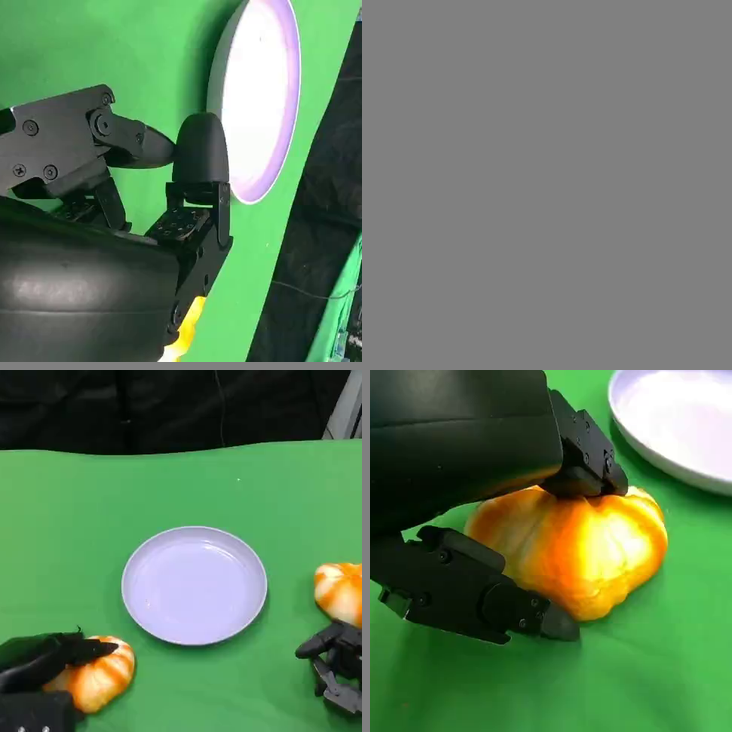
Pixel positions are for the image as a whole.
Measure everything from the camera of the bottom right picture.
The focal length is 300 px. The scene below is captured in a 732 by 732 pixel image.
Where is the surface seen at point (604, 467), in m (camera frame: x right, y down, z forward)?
(0.023, -0.036, 0.126)

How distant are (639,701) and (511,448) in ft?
0.38

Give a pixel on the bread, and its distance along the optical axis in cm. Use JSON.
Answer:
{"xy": [580, 547], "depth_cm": 11.8}

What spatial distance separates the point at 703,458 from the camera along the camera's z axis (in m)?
0.21

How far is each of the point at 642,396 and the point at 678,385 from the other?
0.04 m

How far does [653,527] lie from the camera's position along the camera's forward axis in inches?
5.37

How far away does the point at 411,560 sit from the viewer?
0.08 metres

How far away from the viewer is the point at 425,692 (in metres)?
0.13

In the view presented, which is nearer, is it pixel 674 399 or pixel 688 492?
pixel 688 492

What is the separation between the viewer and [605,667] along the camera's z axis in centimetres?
13.4

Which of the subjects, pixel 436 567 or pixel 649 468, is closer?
pixel 436 567

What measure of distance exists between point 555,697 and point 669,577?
0.09 metres

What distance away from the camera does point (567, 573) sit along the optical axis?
0.381ft

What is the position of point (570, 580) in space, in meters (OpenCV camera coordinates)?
(0.008, 0.012, 0.116)

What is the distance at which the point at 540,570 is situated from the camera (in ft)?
0.39

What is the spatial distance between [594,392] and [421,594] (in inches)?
9.71

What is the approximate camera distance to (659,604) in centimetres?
15.0

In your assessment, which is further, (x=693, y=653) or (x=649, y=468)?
(x=649, y=468)
